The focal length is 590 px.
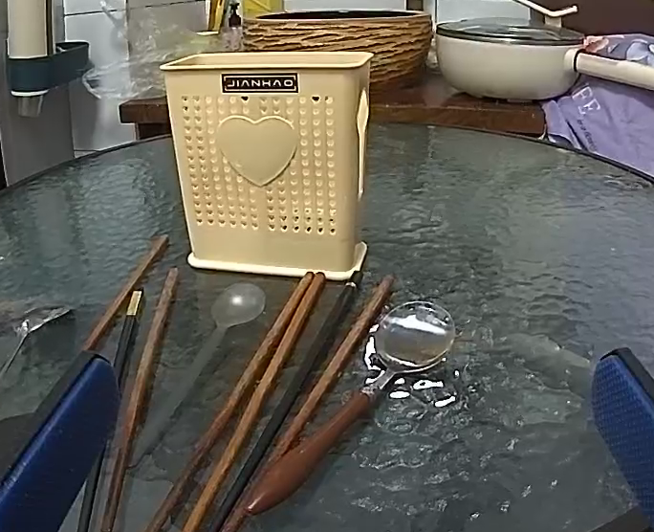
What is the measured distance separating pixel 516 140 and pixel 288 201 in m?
0.474

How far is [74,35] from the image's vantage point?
1084mm

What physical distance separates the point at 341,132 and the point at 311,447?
0.693 ft

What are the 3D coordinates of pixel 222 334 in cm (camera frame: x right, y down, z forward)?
(-6.6, 4.4, 37.1)

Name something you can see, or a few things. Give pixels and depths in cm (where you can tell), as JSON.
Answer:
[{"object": "sink counter", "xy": [343, 45]}, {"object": "cream perforated utensil holder", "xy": [272, 165], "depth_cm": 40.4}, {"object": "clear plastic spoon", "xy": [238, 308]}, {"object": "round glass table", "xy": [544, 236]}, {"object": "metal spoon", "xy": [9, 361], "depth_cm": 33.6}, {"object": "wood-handled spoon", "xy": [410, 337], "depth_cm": 33.1}]

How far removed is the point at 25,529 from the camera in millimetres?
74

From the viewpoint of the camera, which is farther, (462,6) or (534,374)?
(462,6)

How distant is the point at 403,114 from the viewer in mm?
969

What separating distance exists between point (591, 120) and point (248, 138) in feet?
2.361

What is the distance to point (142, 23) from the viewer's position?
107.3 centimetres

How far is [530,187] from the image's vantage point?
23.68 inches

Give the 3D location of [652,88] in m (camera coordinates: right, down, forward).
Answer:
(0.520, -0.269, 0.804)

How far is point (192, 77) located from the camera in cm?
38.1

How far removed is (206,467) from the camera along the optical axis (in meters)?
0.266

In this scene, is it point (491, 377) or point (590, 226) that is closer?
point (491, 377)

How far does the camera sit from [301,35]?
97.9 cm

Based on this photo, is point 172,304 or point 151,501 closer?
point 151,501

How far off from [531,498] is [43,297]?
35.7cm
